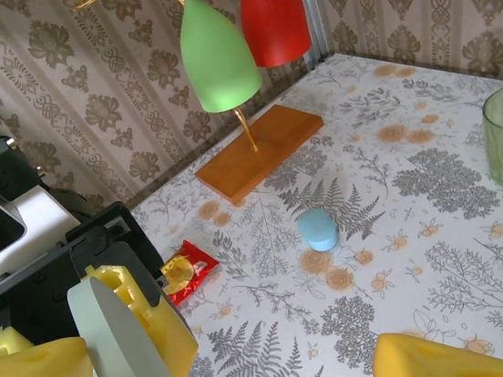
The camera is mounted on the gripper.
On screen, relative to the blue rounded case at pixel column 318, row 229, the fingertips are lower.
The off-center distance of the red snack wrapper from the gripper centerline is 0.06 meters to the left.
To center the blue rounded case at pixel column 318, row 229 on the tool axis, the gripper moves 0.11 meters to the right and 0.13 meters down.
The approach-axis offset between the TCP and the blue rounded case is 0.32 meters.
